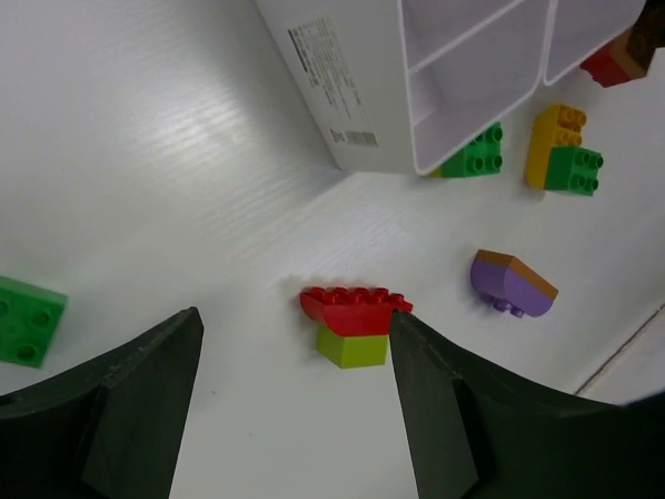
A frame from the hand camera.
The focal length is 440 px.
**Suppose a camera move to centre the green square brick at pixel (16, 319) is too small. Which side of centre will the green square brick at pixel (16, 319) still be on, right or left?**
Left

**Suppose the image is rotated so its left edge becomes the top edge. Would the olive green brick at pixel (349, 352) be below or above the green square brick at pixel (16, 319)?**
Below

